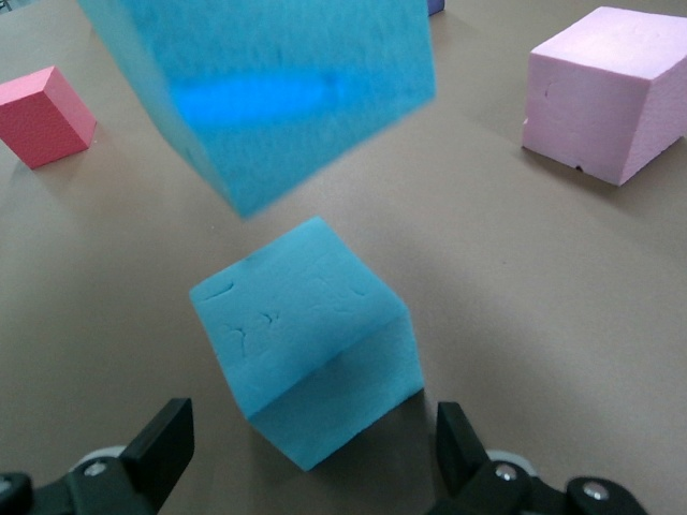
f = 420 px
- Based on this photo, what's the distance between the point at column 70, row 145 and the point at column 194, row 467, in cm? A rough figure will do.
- 35 centimeters.
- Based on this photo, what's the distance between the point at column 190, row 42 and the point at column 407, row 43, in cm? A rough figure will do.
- 5 centimeters.
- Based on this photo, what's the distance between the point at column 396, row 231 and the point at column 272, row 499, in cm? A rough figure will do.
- 15 centimeters.
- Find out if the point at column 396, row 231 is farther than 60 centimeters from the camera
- No.
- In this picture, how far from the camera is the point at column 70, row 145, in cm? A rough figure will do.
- 38 centimeters.
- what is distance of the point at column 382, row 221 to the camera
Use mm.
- 244 millimeters.
